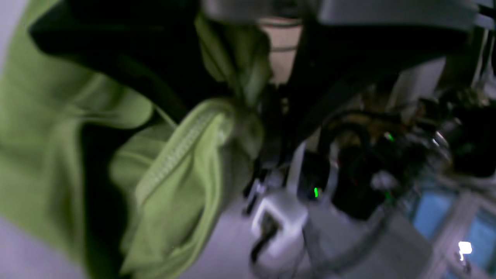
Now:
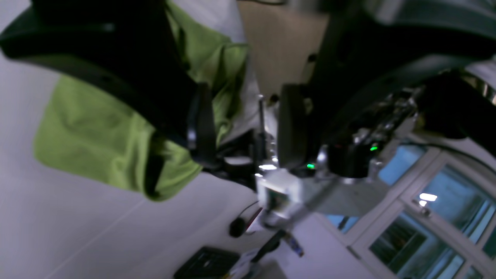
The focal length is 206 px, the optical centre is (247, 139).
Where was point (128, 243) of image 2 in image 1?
out of view
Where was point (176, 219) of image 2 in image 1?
out of view
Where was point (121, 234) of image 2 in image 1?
out of view
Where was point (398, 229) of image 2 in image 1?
out of view
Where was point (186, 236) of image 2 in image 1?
out of view
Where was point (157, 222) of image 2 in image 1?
out of view
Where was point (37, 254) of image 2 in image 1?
out of view
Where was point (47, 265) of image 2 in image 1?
out of view
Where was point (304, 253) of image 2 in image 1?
out of view
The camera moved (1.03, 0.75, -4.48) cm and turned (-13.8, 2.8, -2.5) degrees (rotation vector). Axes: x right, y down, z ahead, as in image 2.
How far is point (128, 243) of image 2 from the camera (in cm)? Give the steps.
Match in image 1: out of view, so can't triangulate
Estimated depth ≈ 39.8 cm
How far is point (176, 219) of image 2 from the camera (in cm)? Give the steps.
Match in image 1: out of view, so can't triangulate
Estimated depth ≈ 45.2 cm
